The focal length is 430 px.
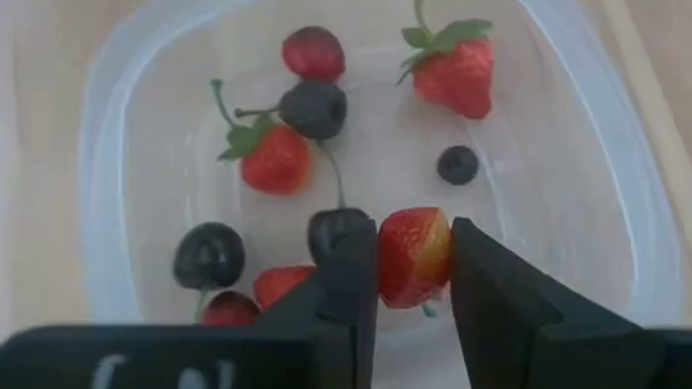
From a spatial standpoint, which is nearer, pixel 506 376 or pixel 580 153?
pixel 506 376

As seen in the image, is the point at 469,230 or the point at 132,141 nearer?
the point at 469,230

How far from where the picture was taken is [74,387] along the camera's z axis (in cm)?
3.8

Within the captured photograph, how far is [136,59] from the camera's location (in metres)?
0.19

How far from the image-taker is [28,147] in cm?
18.8

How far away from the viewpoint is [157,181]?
0.604 feet

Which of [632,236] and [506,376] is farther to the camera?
[632,236]

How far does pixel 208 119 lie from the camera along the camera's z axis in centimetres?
18.6

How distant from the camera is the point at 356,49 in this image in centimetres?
18.6

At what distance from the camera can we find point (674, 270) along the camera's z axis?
0.524 feet

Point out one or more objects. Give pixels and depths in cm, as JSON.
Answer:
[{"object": "red strawberry", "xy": [413, 256], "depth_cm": 9.5}]

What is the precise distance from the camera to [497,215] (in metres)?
0.17

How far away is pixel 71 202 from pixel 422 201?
0.14 m

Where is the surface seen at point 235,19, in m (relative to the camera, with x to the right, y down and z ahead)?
(-0.051, -0.081, 0.195)

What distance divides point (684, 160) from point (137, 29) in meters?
0.25

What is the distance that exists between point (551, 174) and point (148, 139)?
0.562ft

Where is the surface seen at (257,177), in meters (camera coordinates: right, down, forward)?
(-0.032, -0.006, 0.158)

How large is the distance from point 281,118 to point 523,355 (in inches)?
4.81
